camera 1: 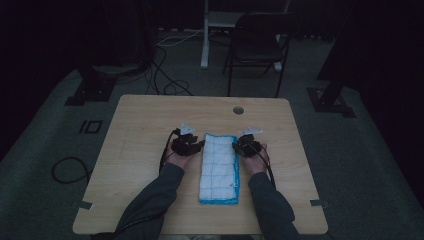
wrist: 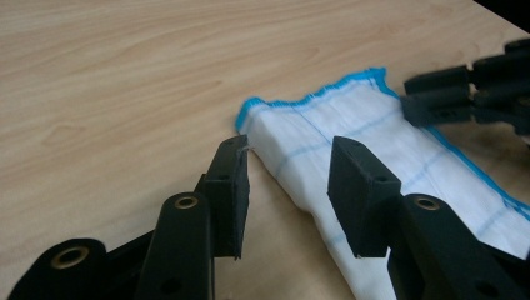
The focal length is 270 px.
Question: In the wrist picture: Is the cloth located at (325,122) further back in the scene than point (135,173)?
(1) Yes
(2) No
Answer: (1) Yes

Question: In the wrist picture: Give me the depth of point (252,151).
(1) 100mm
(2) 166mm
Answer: (2) 166mm

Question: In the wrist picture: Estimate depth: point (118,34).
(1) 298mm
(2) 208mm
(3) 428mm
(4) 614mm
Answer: (2) 208mm

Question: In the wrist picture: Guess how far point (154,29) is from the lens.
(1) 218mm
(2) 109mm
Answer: (1) 218mm

